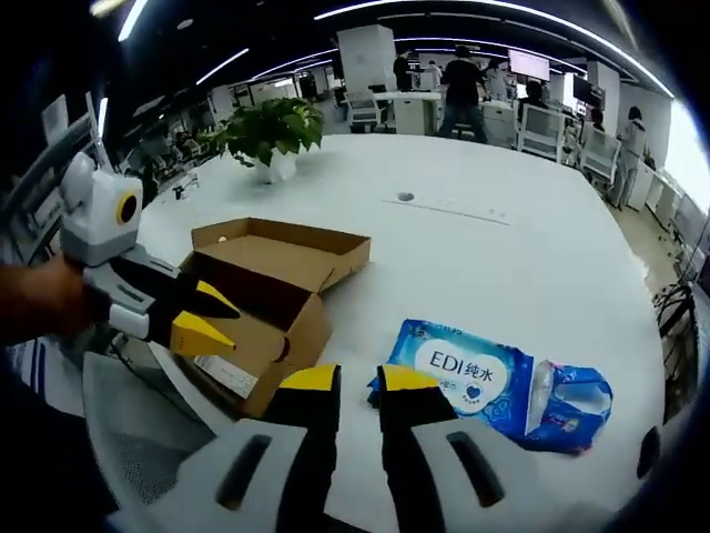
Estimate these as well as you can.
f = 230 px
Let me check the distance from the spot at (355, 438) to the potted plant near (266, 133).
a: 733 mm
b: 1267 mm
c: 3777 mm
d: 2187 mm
a: 733 mm
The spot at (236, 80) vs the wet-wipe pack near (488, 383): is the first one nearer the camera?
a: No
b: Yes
a: No
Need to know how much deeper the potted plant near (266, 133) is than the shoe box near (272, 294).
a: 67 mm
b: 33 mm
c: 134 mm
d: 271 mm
d: 271 mm
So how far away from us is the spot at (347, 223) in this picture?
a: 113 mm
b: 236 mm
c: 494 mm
c: 494 mm
